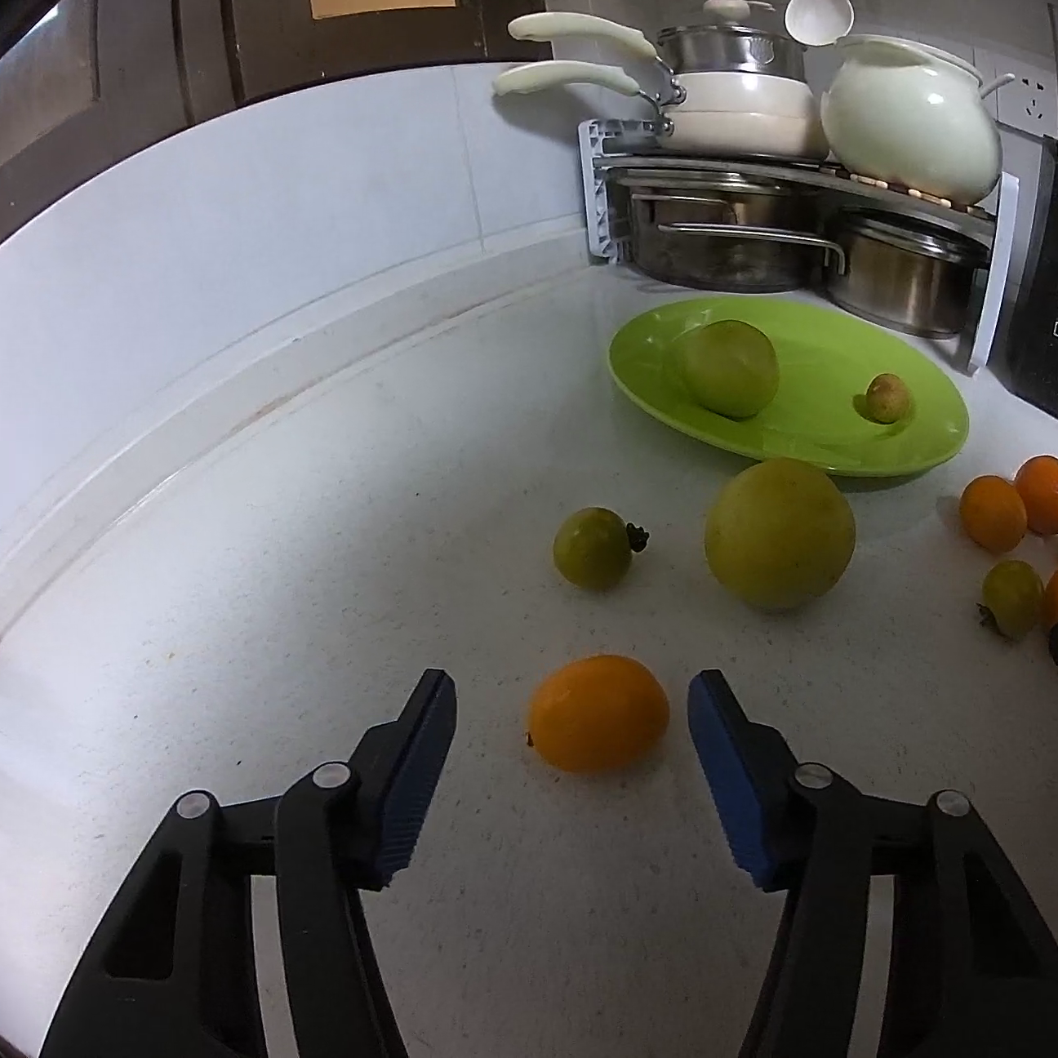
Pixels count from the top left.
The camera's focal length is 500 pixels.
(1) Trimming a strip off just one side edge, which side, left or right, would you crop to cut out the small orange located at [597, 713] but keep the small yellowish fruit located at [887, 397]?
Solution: Left.
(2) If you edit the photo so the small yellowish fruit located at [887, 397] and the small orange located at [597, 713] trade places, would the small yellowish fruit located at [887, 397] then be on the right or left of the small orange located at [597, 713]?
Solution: Left.
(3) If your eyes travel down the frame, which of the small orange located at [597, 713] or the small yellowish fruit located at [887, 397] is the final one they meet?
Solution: The small orange.
